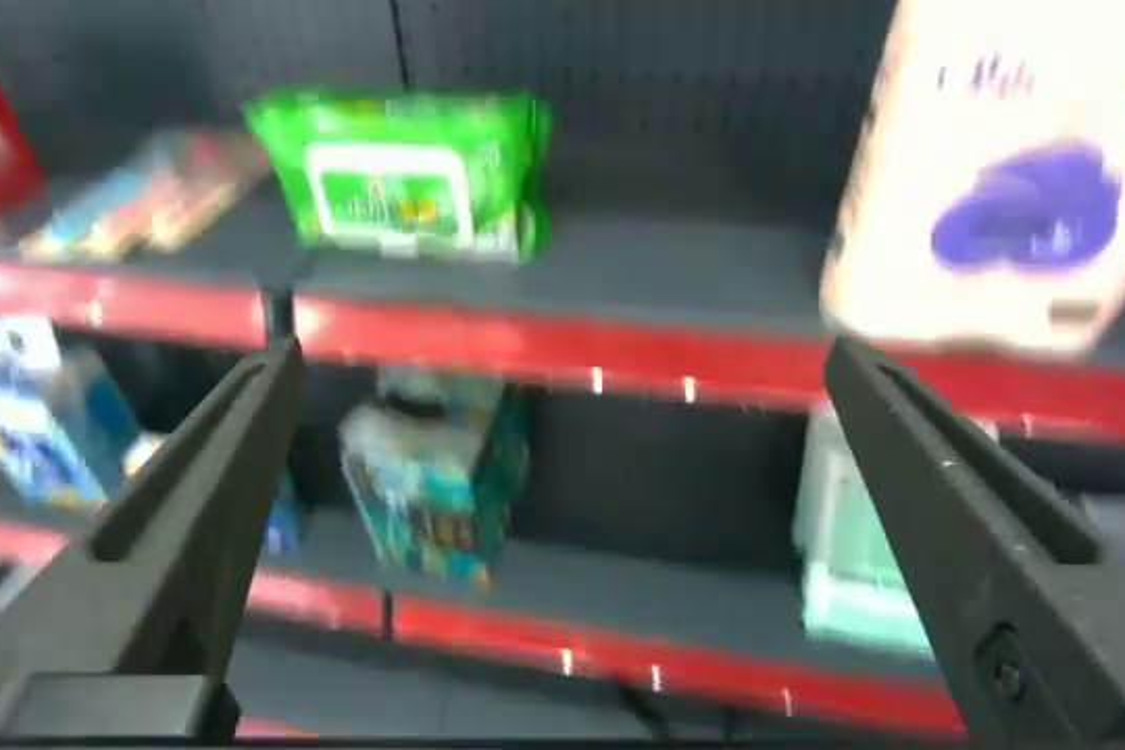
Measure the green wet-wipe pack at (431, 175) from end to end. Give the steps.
True span ≈ 18.0 cm
Endpoints: (277, 174), (533, 177)
Apparent span = √((533 − 277)² + (177 − 174)²) = 256 px
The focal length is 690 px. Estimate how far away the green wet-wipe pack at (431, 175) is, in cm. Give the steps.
Distance from the camera = focal length × true span ÷ apparent span = 690 × 18.0 ÷ 256 = 48.5 cm
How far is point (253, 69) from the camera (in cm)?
68.5
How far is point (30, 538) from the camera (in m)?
0.793
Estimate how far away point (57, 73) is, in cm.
73.3
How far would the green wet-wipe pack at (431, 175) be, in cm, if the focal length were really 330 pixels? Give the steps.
Distance from the camera = focal length × true span ÷ apparent span = 330 × 18.0 ÷ 256 = 23.2 cm
